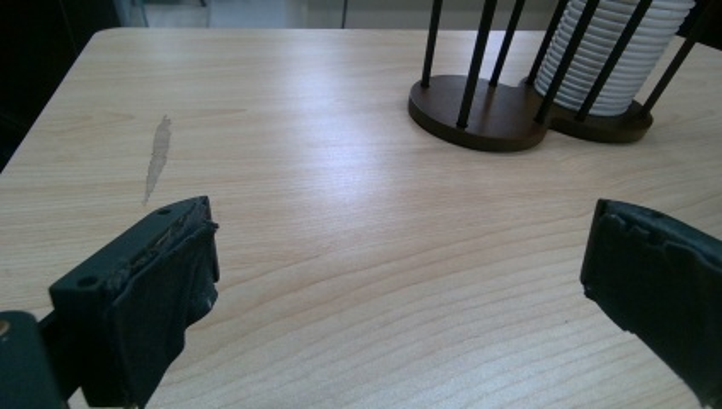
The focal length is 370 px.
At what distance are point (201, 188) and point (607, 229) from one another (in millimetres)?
181

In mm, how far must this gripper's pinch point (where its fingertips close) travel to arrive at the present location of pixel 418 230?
79

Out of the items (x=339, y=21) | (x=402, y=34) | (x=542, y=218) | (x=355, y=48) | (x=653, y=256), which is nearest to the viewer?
(x=653, y=256)

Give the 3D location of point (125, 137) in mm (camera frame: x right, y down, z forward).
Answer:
(-145, -41, 225)

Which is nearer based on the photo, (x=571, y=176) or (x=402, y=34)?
(x=571, y=176)

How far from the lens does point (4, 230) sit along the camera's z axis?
0.162m

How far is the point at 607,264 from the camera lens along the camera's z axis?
81 mm

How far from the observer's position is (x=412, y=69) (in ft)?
1.180

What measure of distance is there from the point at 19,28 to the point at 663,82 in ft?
4.161

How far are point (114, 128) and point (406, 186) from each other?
186mm

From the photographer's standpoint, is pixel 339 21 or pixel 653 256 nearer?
pixel 653 256

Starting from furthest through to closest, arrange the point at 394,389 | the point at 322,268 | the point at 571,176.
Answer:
1. the point at 571,176
2. the point at 322,268
3. the point at 394,389

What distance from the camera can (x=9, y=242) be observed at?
0.157m

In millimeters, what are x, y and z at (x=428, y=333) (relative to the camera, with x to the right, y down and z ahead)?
(26, 50, 144)

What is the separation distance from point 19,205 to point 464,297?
0.211 metres

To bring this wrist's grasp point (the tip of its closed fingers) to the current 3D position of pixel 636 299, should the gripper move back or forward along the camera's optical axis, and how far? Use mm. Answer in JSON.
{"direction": "back", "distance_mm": 37}

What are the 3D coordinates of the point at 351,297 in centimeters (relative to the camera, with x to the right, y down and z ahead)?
(-0.4, 3.8, 15.3)

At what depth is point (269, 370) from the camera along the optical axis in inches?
5.00

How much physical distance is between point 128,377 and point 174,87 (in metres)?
0.272

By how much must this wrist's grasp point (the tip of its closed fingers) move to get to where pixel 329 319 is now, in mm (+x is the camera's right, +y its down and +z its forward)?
(-22, 43, 33)

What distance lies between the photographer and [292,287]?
154 millimetres

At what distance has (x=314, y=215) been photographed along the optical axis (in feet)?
0.618

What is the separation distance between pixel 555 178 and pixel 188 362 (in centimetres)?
22.7

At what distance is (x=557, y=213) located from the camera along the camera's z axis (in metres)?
0.208

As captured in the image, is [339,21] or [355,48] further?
[339,21]

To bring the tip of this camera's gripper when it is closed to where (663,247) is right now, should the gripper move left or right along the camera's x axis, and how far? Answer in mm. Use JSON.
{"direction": "right", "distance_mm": 46}

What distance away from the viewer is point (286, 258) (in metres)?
0.165
